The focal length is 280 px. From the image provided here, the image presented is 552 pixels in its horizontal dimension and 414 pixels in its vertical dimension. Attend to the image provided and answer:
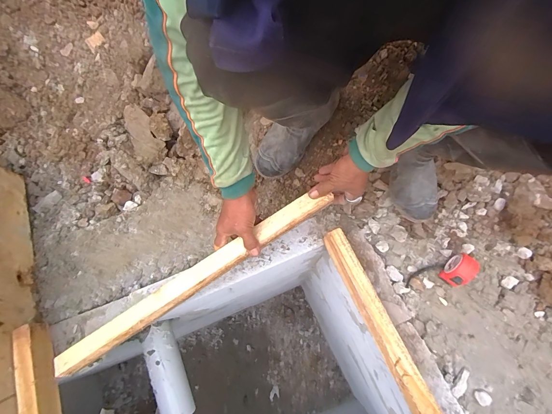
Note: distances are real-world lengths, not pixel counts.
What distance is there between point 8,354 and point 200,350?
150.0 cm

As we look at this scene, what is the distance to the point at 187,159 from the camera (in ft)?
2.275

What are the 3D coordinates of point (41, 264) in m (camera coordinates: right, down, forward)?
(-0.541, 0.132, 0.641)

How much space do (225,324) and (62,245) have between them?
4.792 ft

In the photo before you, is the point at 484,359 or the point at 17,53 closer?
the point at 484,359

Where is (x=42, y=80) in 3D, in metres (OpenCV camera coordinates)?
(-0.641, -0.346, 0.760)

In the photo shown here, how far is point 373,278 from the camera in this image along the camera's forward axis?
1.977 ft

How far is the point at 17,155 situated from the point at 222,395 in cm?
172.6

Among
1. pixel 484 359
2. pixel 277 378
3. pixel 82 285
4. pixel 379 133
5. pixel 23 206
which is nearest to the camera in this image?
pixel 379 133

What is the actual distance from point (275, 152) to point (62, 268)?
1.824 feet

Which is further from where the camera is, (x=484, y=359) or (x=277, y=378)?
(x=277, y=378)

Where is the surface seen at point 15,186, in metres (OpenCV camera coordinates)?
(-0.651, -0.052, 0.692)

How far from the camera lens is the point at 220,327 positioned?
1916 mm

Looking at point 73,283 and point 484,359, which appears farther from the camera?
point 73,283

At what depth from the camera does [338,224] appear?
0.653m

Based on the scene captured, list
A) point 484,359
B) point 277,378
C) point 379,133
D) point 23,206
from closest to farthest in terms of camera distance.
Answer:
point 379,133 < point 484,359 < point 23,206 < point 277,378

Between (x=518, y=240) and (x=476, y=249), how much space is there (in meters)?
0.088

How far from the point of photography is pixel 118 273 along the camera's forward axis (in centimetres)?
63.2

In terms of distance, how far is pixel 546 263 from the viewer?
0.562 m

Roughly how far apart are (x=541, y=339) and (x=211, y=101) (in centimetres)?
75.0

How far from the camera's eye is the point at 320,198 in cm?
52.7

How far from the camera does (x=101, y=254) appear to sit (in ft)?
2.114

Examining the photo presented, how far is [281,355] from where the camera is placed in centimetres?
189.1
